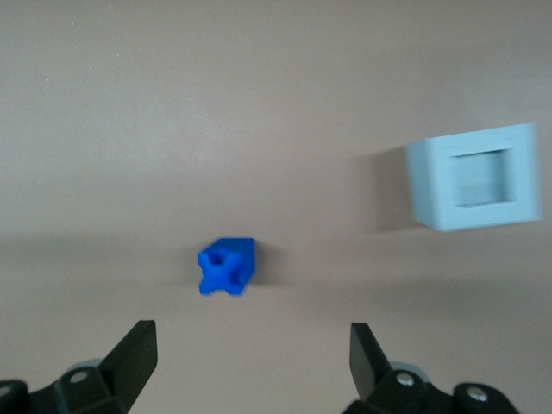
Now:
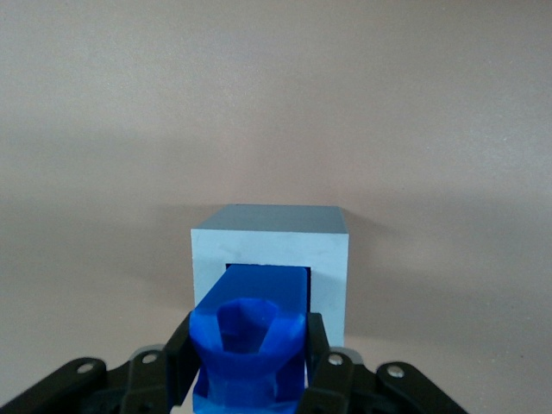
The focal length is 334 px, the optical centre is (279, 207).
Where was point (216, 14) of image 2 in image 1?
[380, 27]
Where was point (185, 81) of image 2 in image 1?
[365, 72]
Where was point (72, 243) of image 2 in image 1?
[293, 200]
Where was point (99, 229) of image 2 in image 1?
[314, 185]
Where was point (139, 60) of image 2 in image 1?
[332, 65]
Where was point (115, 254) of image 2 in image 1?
[327, 201]
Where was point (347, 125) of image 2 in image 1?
[477, 78]
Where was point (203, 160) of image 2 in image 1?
[384, 121]
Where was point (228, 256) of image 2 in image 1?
[453, 152]
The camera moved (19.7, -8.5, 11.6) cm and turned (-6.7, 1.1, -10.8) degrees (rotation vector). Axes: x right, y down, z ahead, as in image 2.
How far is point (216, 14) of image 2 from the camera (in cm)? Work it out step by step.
Match in image 1: (380, 27)
Lens distortion: small
With the camera's turn undone = (380, 27) rotated by (6.7, -1.1, 10.8) degrees = (418, -2)
Parallax in x = 418 - 216 = 202 px
Pixels from centre = 418 - 279 = 139 px
Depth = (focal length * move right - pixels from centre * move ahead) / parallax = (334 * 19.7 - 139 * 11.6) / 202 = (6579.8 - 1612.4) / 202 = 4967.4 / 202 = 24.6 cm
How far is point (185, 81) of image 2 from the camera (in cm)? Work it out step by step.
Match in image 1: (365, 72)
Lens distortion: small
With the camera's turn undone = (365, 72) rotated by (6.7, -1.1, 10.8) degrees = (391, 45)
Parallax in x = 391 - 185 = 206 px
Pixels from centre = 391 - 279 = 112 px
Depth = (focal length * move right - pixels from centre * move ahead) / parallax = (334 * 19.7 - 112 * 11.6) / 206 = (6579.8 - 1299.2) / 206 = 5280.6 / 206 = 25.6 cm
